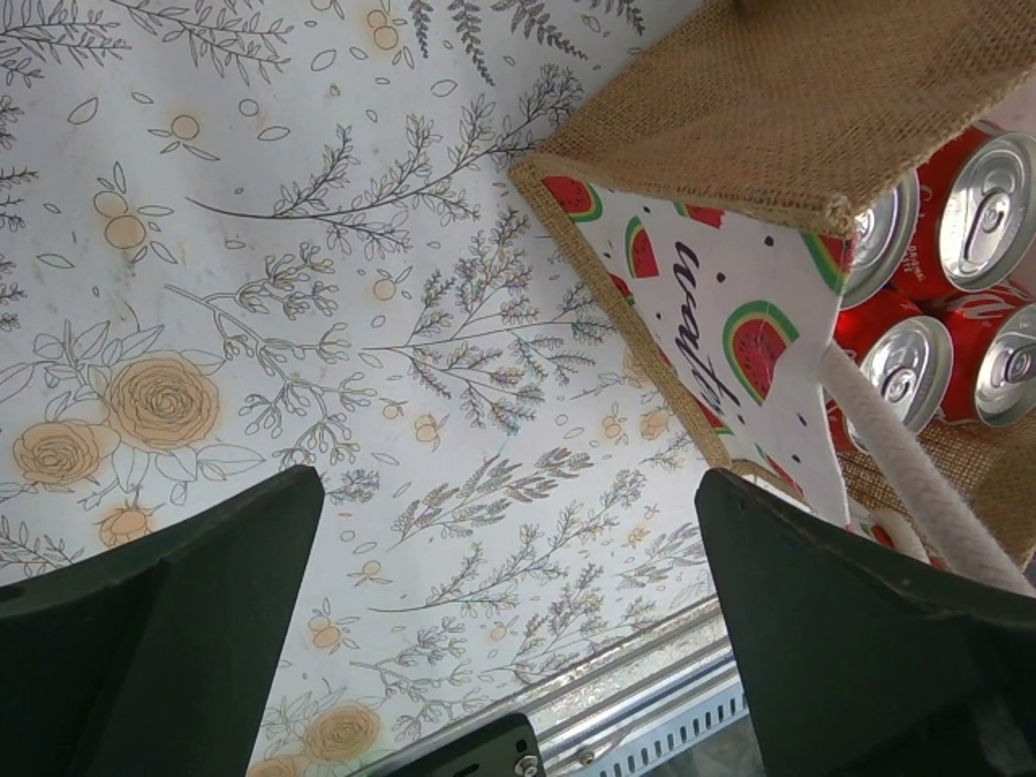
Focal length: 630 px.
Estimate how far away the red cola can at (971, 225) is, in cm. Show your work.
Physical span ≈ 5.5 cm
Edges: (955, 292), (995, 125)
Span in pixels = √((995 − 955)² + (292 − 125)²) = 172 px
Distance = focal length × physical span / span in pixels = 630 × 5.5 / 172 = 20.1 cm
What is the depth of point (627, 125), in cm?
25.1
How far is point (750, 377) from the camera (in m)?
0.204
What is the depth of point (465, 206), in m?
0.262
